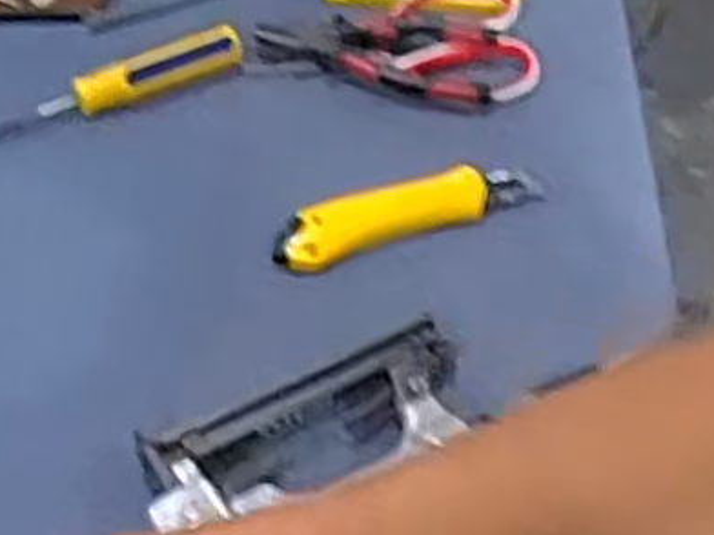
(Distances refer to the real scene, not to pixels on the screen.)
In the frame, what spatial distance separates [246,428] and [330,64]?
28.0cm

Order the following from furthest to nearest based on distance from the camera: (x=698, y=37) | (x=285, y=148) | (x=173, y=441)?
1. (x=698, y=37)
2. (x=285, y=148)
3. (x=173, y=441)

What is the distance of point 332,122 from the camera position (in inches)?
31.32

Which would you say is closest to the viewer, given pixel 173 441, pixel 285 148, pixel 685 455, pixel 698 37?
pixel 685 455

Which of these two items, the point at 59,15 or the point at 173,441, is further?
the point at 59,15

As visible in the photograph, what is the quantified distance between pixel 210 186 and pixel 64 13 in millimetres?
186

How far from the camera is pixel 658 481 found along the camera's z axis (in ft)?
1.331

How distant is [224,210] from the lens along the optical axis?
75.0 centimetres

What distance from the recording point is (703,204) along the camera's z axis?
71.86 inches

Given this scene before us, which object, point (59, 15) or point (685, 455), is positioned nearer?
point (685, 455)

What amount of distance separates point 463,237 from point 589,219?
79 millimetres

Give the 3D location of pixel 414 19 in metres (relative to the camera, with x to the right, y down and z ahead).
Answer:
(0.038, -0.169, 0.839)

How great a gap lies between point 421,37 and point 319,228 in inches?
6.94

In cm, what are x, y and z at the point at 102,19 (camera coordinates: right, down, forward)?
(-17.5, -17.2, 82.8)

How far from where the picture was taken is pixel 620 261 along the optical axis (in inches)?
29.71

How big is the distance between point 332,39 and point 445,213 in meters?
0.153

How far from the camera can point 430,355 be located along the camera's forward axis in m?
0.685

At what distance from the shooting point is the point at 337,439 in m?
0.663

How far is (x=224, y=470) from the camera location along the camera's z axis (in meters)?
0.639

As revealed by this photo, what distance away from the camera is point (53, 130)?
767mm

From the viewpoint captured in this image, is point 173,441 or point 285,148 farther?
point 285,148

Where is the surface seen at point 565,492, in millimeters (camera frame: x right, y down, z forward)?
(66, 72, 414)

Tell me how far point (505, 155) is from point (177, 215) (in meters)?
0.211
